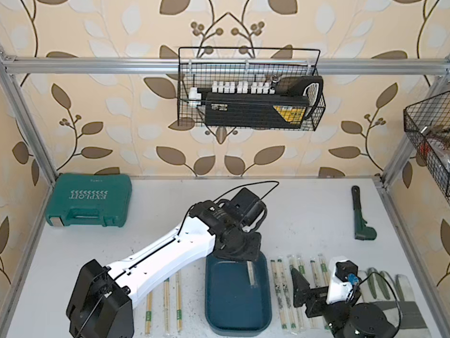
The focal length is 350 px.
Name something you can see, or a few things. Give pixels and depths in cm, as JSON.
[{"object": "black power supply box", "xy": [223, 110], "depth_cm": 85.0}, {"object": "green plastic tool case", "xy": [102, 200], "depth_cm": 111.0}]
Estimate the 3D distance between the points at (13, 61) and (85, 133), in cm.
28.0
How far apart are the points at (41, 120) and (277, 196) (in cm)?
79.8
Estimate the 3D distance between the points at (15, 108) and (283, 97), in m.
0.75
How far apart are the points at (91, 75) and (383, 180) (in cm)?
102.7
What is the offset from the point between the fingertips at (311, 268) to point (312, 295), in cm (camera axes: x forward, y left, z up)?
-8.1, 2.5, -4.2
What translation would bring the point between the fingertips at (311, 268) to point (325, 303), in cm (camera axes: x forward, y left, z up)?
-8.6, 0.1, -5.6
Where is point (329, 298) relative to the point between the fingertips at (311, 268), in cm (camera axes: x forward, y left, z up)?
-9.5, -0.2, -4.4
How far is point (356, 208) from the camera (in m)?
1.13
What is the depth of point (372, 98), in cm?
102.4
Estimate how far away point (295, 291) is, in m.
0.74
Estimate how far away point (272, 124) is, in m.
0.88
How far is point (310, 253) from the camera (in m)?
1.04
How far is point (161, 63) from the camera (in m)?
0.93
